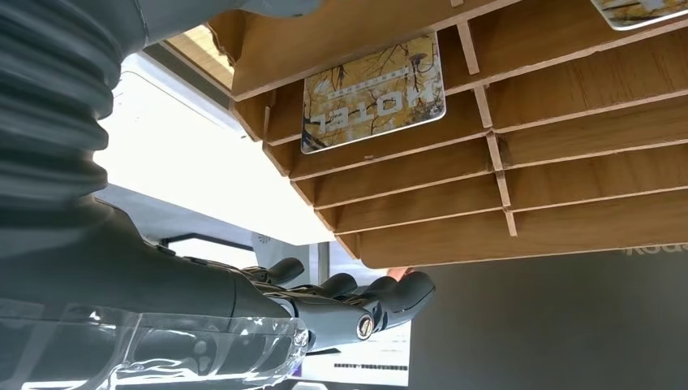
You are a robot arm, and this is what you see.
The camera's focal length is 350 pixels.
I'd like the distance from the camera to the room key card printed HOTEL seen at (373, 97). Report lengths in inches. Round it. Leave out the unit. 5
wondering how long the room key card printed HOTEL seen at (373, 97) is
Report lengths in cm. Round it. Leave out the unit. 5
